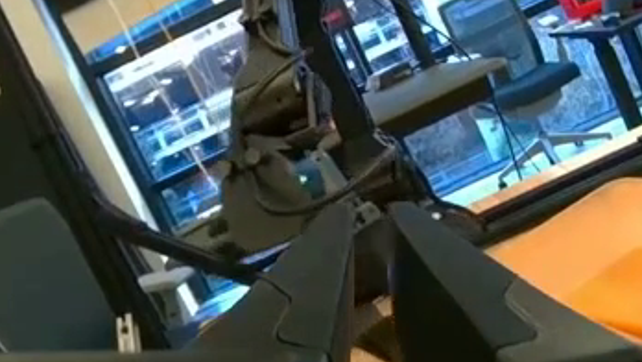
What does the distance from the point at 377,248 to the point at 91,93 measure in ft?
11.63

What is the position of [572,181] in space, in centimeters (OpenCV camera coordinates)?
(32.2, 0.0, 76.7)

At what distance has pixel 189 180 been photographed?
3798 millimetres

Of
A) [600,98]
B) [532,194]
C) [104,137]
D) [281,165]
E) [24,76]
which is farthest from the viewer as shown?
[104,137]

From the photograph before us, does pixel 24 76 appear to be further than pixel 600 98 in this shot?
No

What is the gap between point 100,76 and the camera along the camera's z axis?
365.3 centimetres

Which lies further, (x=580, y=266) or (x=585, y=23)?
(x=585, y=23)

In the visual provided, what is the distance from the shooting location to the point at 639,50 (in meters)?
3.47

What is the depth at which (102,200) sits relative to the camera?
749 mm

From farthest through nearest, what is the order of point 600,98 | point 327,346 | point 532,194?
1. point 600,98
2. point 532,194
3. point 327,346

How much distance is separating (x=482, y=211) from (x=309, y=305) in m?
0.77

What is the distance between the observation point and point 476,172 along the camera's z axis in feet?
11.60

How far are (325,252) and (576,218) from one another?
571mm

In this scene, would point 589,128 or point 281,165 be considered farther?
point 589,128

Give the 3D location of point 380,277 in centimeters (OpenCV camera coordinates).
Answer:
(4.7, 7.4, 47.6)

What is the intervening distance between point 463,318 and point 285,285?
0.070 ft

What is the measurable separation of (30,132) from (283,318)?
733 millimetres

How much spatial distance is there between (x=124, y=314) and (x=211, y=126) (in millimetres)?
3027

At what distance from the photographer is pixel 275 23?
0.53 m

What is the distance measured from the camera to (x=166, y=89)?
3676 mm

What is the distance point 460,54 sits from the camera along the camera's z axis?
3.52 metres

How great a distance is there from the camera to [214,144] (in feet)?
12.27

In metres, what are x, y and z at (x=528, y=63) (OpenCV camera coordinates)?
(1.224, -0.693, 3.473)
